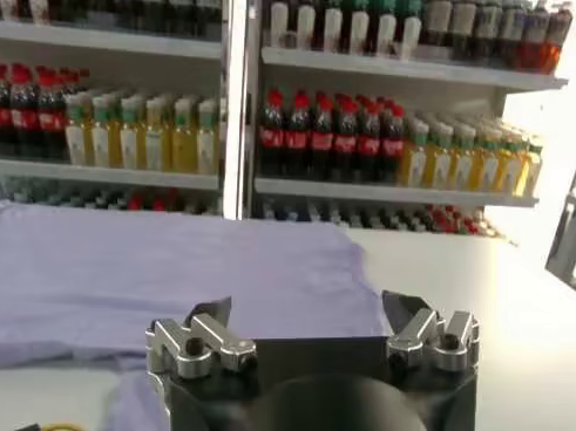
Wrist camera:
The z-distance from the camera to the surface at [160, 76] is 137 cm.
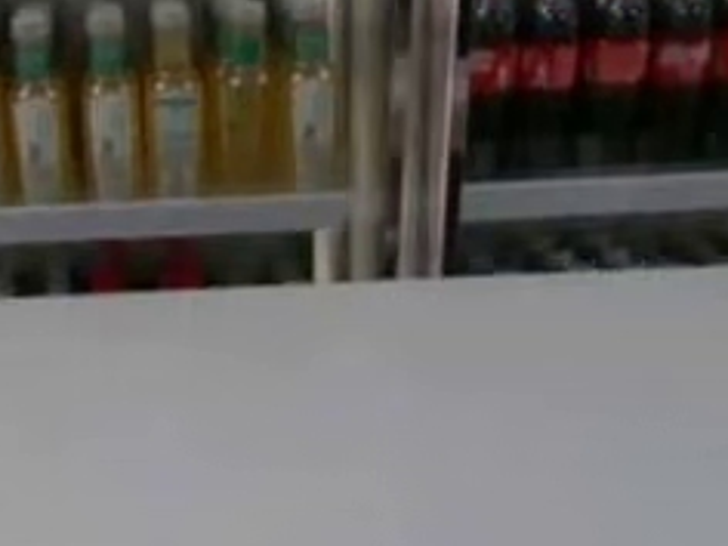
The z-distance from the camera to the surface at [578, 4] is 118 cm.
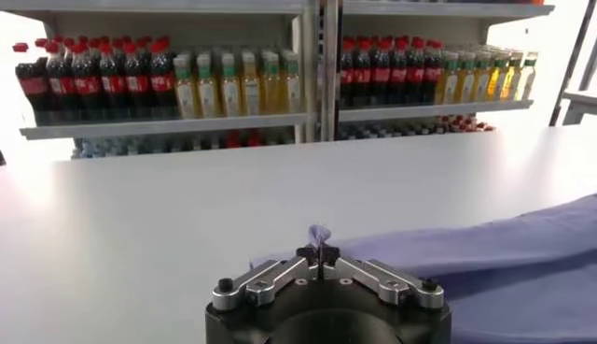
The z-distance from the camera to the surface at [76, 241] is 31 cm.
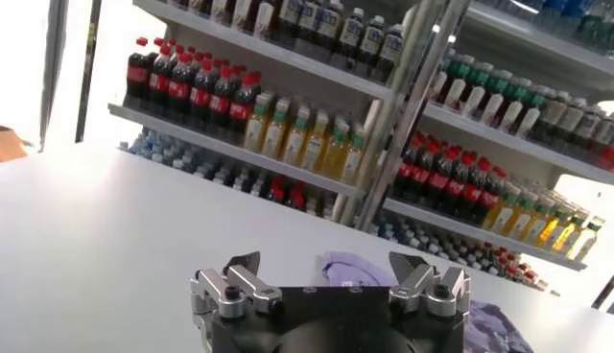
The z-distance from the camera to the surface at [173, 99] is 106 cm.
